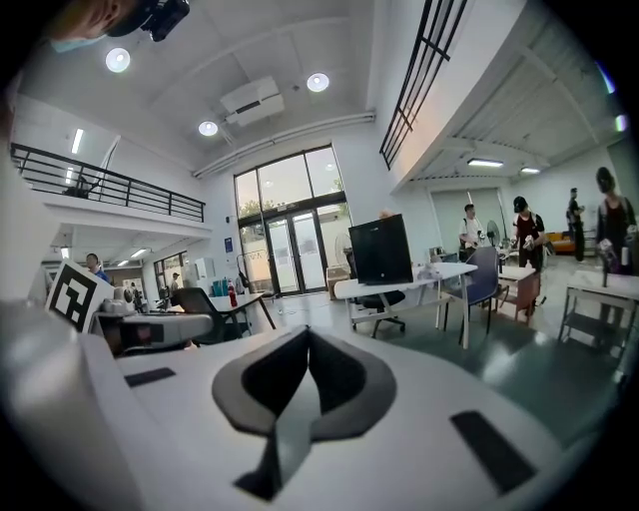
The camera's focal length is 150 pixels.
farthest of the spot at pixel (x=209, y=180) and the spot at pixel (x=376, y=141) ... spot at pixel (x=209, y=180)
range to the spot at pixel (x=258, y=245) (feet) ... 15.1
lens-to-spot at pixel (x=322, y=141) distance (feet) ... 13.8
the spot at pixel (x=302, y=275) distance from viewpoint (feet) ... 14.5
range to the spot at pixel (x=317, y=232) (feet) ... 14.3
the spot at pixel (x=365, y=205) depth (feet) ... 12.9
